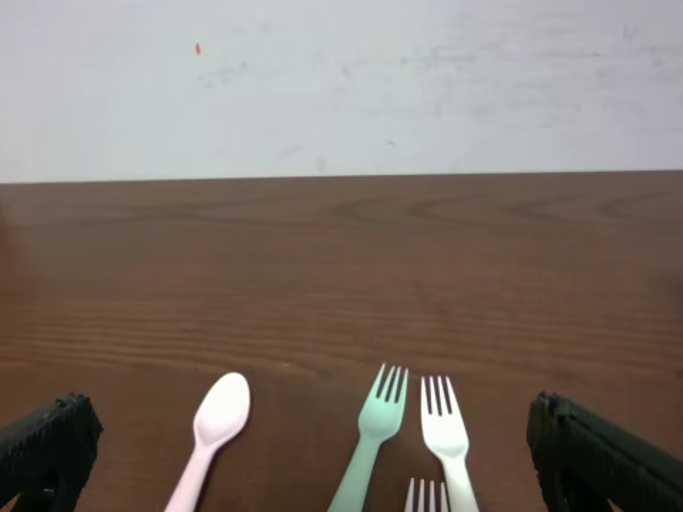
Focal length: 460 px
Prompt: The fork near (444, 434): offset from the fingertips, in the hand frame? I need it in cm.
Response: 8.2 cm to the right, 14.3 cm down, 12.9 cm forward.

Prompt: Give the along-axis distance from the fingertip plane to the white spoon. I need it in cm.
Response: 14.5 cm.

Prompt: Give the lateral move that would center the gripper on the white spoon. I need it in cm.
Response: 5.4 cm to the left.

